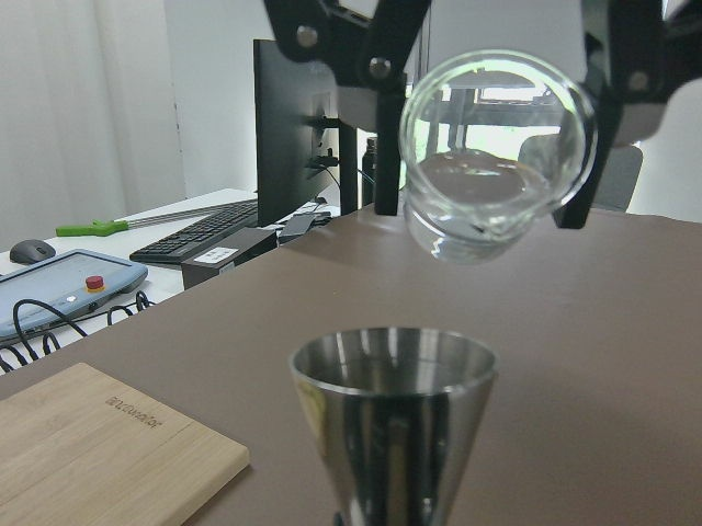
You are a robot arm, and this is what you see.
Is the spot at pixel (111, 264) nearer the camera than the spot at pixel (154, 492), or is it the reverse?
spot at pixel (154, 492)
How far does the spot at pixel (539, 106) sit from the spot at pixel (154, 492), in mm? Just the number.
378
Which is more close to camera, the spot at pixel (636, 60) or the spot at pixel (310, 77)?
spot at pixel (636, 60)
